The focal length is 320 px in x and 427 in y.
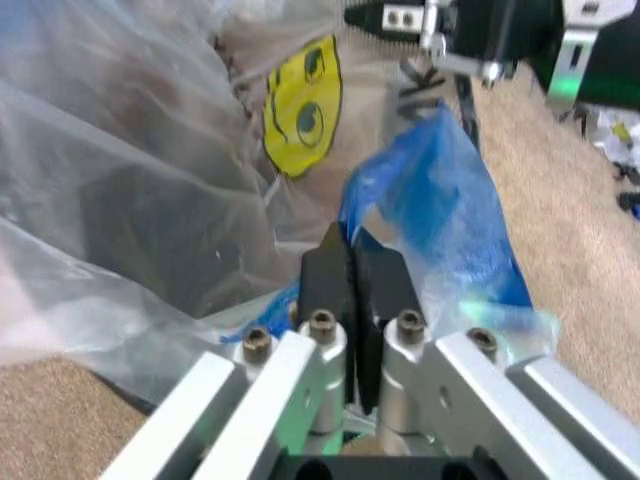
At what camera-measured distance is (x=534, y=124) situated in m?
0.739

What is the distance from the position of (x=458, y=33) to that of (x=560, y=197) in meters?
0.647

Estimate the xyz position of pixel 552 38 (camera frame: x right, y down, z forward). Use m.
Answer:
(0.116, -0.074, 0.159)

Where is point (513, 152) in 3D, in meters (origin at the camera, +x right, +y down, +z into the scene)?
(0.417, -0.139, 0.685)

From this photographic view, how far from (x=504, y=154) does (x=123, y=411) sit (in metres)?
0.743

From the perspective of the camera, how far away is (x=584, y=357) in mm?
543

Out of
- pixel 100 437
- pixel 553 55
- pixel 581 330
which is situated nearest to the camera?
pixel 553 55

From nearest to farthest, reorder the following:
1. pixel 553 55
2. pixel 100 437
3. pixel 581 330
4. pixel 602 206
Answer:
pixel 553 55, pixel 100 437, pixel 581 330, pixel 602 206

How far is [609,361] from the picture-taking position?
551 mm

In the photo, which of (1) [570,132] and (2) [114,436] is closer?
(2) [114,436]

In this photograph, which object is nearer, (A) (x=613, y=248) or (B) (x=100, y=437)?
(B) (x=100, y=437)

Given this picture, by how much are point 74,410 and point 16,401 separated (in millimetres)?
56

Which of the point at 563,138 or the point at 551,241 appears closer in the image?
the point at 551,241

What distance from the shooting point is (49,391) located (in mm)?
360

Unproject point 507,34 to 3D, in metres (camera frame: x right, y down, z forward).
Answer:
(0.095, -0.077, 0.161)

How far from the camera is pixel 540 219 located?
2.070ft

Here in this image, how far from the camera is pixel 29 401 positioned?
0.353 meters

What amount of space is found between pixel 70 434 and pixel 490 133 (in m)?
0.798

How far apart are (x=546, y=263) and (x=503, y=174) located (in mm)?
152

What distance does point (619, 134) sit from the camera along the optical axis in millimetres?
743

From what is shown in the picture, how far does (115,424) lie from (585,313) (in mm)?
741

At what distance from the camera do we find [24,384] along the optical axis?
14.02 inches

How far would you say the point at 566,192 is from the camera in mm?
677
